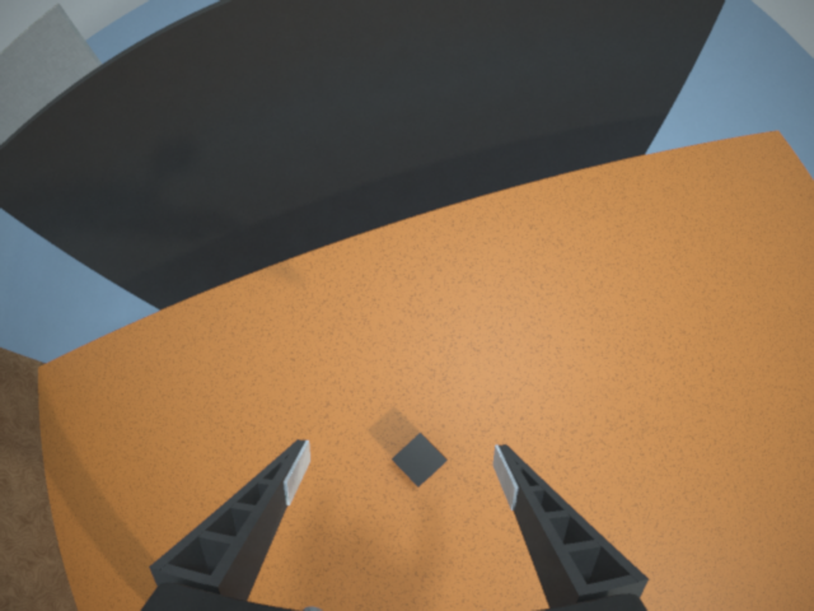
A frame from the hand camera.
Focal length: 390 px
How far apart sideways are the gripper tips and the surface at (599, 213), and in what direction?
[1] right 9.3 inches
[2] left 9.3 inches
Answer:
1
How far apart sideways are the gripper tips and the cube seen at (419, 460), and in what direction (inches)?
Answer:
Right 0.5 inches.
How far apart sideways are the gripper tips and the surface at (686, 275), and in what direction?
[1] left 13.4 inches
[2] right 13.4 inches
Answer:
2
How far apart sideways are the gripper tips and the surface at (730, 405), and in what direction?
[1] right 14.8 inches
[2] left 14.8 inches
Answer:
1
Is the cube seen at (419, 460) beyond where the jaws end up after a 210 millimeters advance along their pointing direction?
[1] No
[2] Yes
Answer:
1
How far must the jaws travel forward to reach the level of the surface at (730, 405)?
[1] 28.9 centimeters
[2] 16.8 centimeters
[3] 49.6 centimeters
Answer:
2
